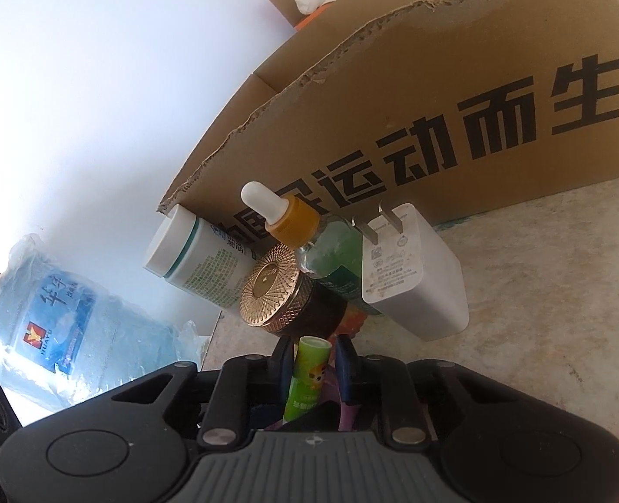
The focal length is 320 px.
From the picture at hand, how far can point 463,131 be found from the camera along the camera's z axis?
0.109 m

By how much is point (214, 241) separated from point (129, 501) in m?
0.181

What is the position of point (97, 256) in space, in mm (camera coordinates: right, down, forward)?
(-498, 5, 645)

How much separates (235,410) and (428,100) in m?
0.113

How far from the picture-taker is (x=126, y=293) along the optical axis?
2.230 ft

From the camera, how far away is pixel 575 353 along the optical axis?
85mm

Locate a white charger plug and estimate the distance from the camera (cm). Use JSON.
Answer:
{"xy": [408, 273], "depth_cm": 11.0}

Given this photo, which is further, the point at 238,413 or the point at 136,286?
the point at 136,286

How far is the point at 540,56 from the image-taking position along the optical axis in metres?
0.069

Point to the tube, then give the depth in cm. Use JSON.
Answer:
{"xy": [306, 380], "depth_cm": 12.4}

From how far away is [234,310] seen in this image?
222mm

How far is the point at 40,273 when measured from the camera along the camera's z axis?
1.262 feet

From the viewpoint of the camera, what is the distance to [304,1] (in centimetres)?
99.0

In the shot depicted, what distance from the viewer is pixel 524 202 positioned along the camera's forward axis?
0.132m

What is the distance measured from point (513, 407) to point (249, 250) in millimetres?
199

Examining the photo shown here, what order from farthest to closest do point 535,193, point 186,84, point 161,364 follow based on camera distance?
1. point 186,84
2. point 161,364
3. point 535,193

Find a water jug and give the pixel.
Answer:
(70,316)

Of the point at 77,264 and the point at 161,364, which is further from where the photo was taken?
the point at 77,264

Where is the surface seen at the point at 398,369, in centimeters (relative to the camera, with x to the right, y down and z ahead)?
(2.5, 3.4, 8.6)

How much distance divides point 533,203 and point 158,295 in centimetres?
78.5
